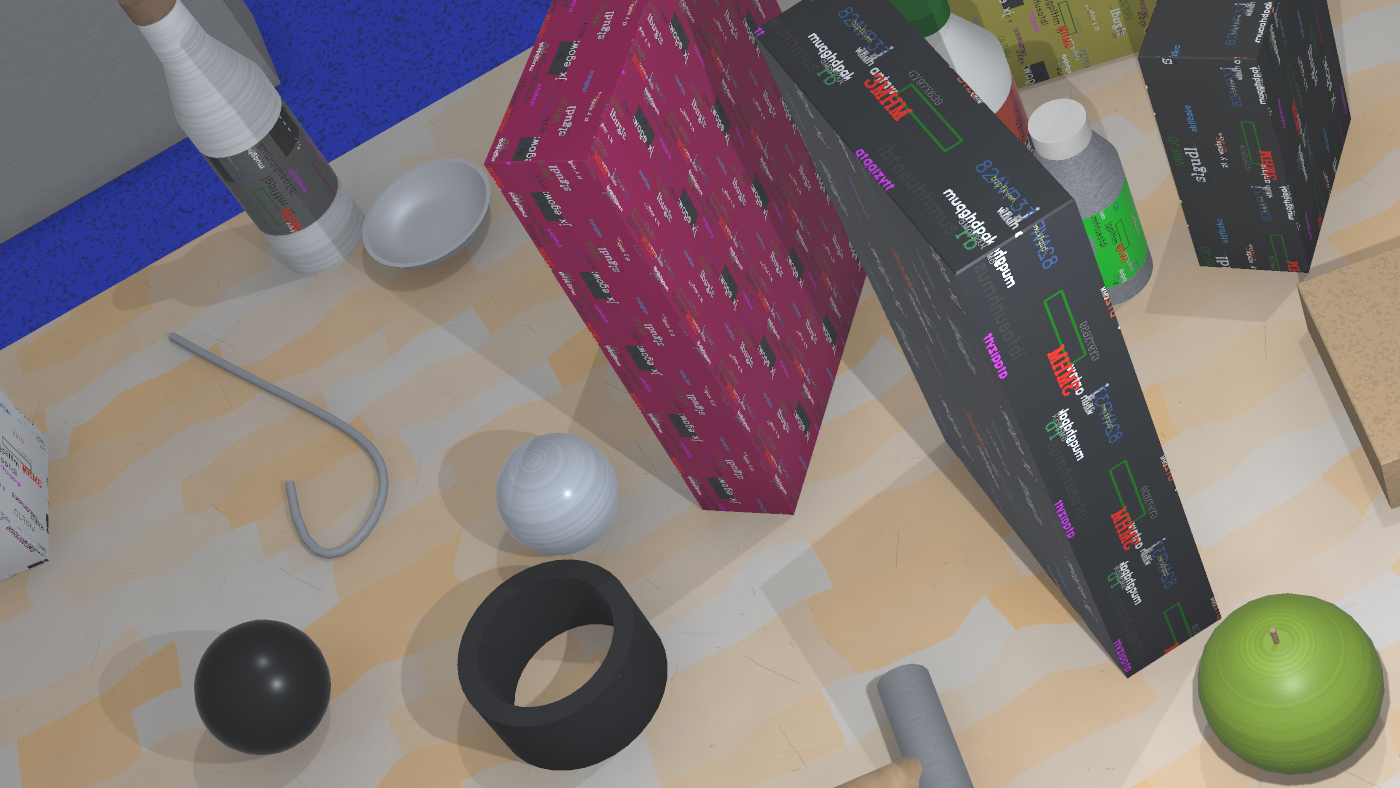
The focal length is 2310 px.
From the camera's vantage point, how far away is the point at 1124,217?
1.20 meters

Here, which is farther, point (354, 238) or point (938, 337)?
point (354, 238)

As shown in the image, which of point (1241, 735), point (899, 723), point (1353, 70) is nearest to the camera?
point (1241, 735)

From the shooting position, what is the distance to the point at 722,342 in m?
1.15

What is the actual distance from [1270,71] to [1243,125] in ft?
0.10

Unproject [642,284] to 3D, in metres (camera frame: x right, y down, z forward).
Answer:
(-0.027, -0.052, 1.092)

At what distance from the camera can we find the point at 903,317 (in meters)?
1.09

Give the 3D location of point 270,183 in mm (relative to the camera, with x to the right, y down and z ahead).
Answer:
(-264, -129, 1422)

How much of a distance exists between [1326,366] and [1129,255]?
12.1cm

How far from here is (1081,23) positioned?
4.353ft

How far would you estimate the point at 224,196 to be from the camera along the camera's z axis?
254.0cm

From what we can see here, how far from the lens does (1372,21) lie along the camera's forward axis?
129.8 centimetres

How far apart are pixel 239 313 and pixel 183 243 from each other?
106.6 cm

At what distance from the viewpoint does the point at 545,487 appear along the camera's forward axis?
1226 millimetres

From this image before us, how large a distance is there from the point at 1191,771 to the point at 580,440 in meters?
0.38

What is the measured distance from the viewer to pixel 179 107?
1384 mm

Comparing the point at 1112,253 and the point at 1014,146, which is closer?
the point at 1014,146

